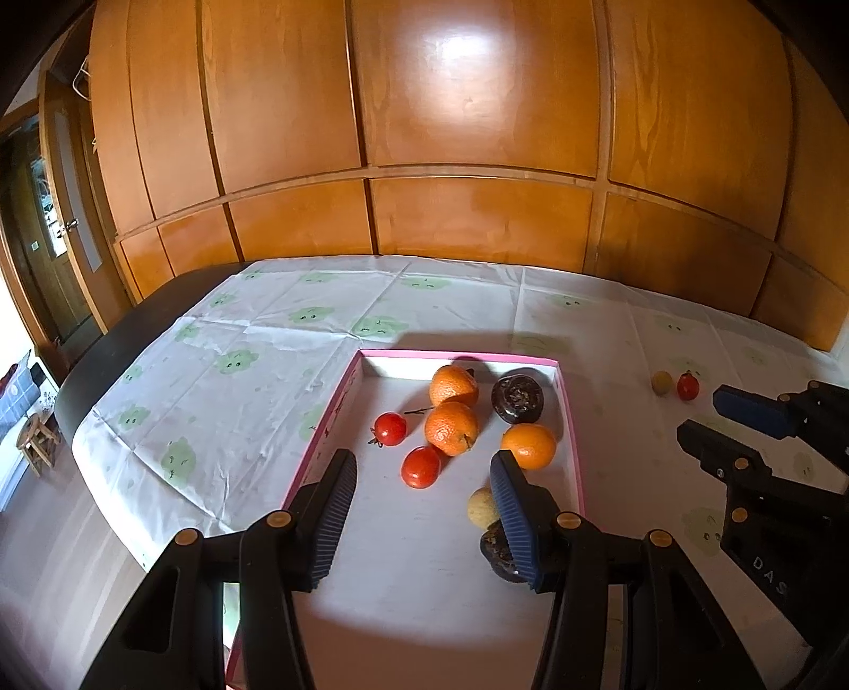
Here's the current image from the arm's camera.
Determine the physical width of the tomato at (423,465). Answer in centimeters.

~3.0 centimeters

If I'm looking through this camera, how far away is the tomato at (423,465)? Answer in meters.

~0.212 meters

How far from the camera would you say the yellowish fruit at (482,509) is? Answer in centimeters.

~18.5 centimeters

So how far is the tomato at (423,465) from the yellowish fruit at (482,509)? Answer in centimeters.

~5.0 centimeters

